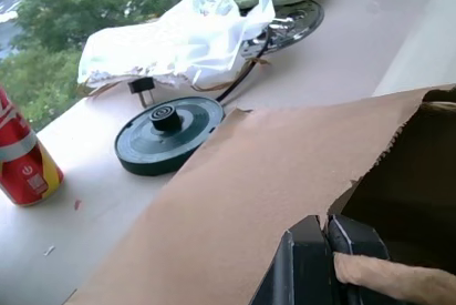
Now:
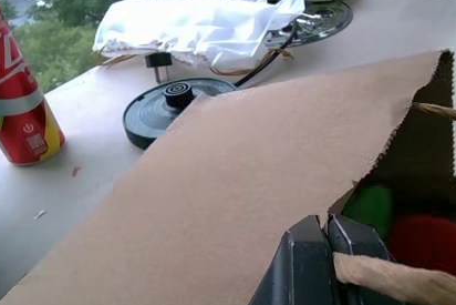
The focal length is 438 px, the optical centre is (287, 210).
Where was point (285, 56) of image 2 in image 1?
[262, 64]
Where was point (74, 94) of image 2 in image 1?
[66, 129]
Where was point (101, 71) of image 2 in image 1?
[88, 102]
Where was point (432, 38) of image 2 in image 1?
[402, 27]
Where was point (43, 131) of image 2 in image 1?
[41, 171]
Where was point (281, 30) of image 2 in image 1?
[256, 38]
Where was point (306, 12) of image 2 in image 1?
[277, 17]
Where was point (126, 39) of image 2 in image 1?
[108, 69]
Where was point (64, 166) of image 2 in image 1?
[66, 201]
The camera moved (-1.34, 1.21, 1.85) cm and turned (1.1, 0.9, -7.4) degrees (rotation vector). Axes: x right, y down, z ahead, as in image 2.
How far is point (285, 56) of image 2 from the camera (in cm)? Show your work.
In image 1: (262, 64)
Lens distortion: small
With the camera's turn undone = (262, 64) rotated by (-1.1, -0.9, 7.4) degrees = (274, 71)
Shift in y = 71 - 56 = 15 px
Pixels from centre = 71 - 210 = -139 px
Depth = (focal length * move down - pixels from centre * move ahead) / shift = (438 * 1.21 - (-139) * 1.85) / 15 = (529.98 - (-257.15)) / 15 = 787.13 / 15 = 52.5 cm
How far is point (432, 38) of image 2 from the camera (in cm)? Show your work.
In image 1: (402, 27)
Lens distortion: small
With the camera's turn undone = (402, 27) rotated by (-1.1, -0.9, 7.4) degrees = (416, 53)
Shift in x = 416 - 432 = -16 px
Pixels from centre = 416 - 287 = 129 px
Depth = (focal length * move right - pixels from centre * move ahead) / shift = (438 * (-1.34) - 129 * 1.85) / (-16) = (-586.92 - 238.65) / (-16) = -825.57 / (-16) = 51.6 cm
